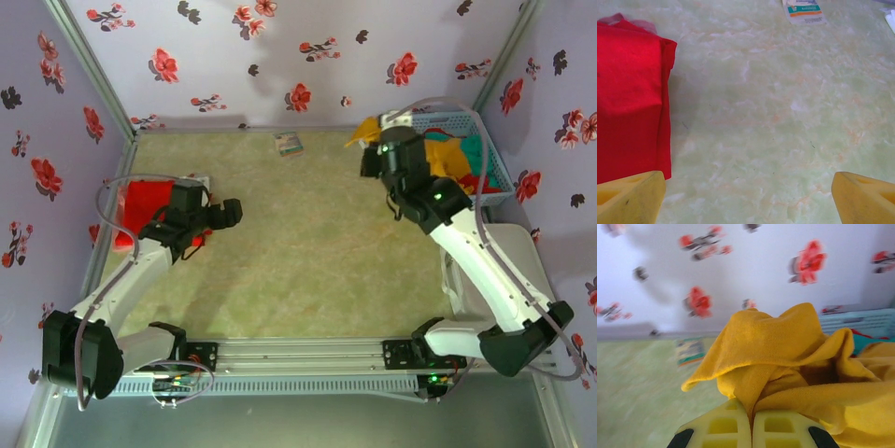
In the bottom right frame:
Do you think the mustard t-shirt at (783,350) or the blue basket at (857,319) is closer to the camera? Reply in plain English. Depth-wise, of the mustard t-shirt at (783,350) and the blue basket at (857,319), the nearer is the mustard t-shirt.
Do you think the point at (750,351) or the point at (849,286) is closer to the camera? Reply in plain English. Depth-wise, of the point at (750,351) and the point at (849,286), the nearer is the point at (750,351).
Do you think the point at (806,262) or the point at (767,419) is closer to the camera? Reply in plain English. Depth-wise, of the point at (806,262) and the point at (767,419), the nearer is the point at (767,419).
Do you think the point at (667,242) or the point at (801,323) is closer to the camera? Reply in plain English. Depth-wise, of the point at (667,242) and the point at (801,323), the nearer is the point at (801,323).
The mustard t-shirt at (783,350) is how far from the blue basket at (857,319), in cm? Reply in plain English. The Euclidean distance from the blue basket at (857,319) to the mustard t-shirt at (783,350) measures 55.5 cm.
